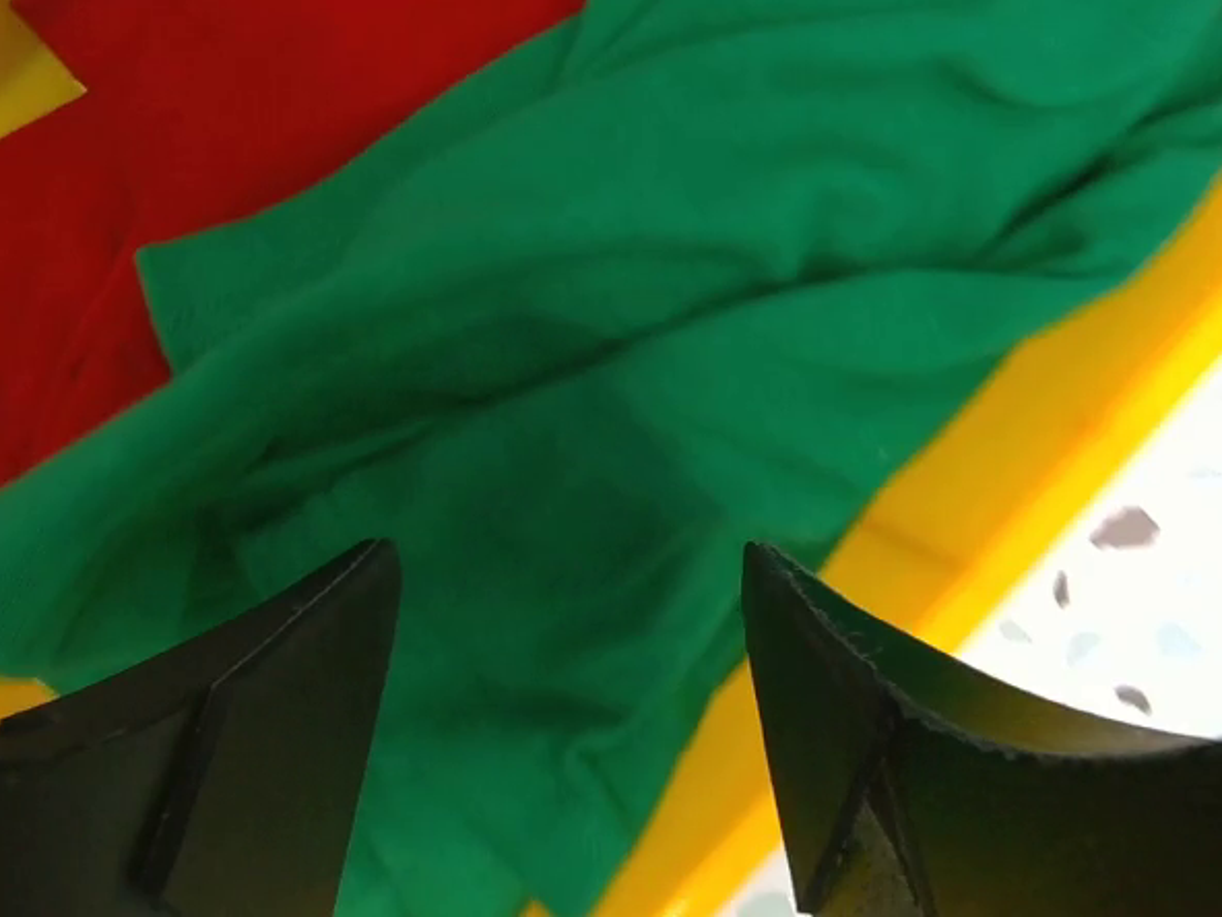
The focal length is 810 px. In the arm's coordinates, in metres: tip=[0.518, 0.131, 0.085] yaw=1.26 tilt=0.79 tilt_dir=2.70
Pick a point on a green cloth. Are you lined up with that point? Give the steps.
Green cloth: pixel (632, 312)
Spot straight below the gripper: (556, 535)
Gap right in the image ≈ 0.015 m
Gap up in the image ≈ 0.048 m
Image right, in the arm's axes = (cos(yaw), sin(yaw)) = (cos(1.26), sin(1.26)) = (0.306, 0.952)
Image up, in the arm's axes = (-sin(yaw), cos(yaw)) = (-0.952, 0.306)
Move = gap right × image right + gap up × image up = 0.015 × (0.306, 0.952) + 0.048 × (-0.952, 0.306) = (-0.041, 0.029) m
Target = tip + move = (0.518, 0.131) + (-0.041, 0.029) = (0.477, 0.160) m
Distance to move = √((-0.041)² + 0.029²) = 0.050 m
Lined up (within 0.02 m)? 0.050 ≥ 0.02, so no
